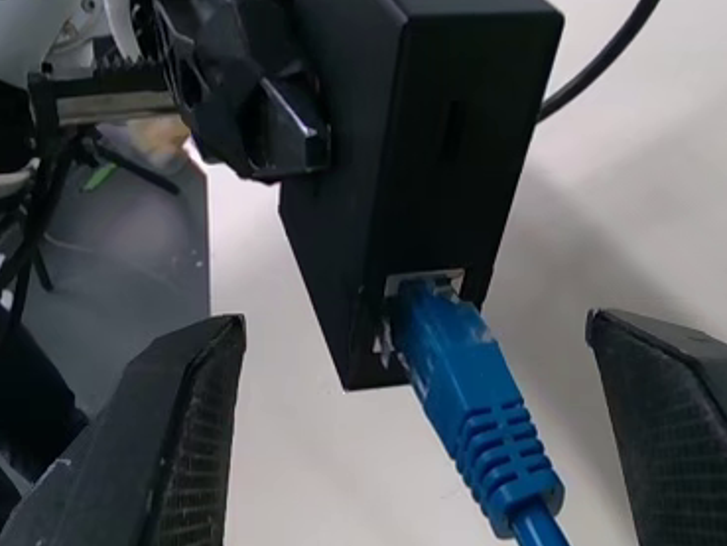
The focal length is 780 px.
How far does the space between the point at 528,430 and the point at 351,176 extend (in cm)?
4.6

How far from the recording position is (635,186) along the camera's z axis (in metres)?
0.308

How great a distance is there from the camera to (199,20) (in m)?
0.149

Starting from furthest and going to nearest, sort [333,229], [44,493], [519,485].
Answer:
[333,229] > [519,485] > [44,493]

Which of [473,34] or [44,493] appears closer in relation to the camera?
[44,493]

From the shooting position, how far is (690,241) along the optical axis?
0.910 feet

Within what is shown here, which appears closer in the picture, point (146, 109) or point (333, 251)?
point (333, 251)

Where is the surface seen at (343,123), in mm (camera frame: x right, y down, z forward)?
(-3, -23, 119)

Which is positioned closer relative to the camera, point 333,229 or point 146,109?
point 333,229

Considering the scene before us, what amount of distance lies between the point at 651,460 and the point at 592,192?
0.243 m

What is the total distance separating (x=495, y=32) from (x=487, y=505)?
6.1 cm

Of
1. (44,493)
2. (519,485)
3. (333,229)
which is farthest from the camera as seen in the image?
(333,229)

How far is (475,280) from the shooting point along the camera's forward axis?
0.422 feet

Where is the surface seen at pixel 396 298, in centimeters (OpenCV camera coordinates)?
(0.5, 0.4, 12.6)

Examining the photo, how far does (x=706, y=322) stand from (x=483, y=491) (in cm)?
18.1

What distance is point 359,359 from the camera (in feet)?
0.445

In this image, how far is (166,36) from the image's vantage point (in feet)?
0.522

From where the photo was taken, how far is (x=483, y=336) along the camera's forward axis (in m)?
0.115

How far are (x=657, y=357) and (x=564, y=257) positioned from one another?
0.726 feet

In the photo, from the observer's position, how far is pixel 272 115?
0.422ft

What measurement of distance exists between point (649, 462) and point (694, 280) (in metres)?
0.195

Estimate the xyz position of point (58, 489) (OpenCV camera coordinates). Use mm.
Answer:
(-27, 19, 67)

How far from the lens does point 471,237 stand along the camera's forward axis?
0.123m
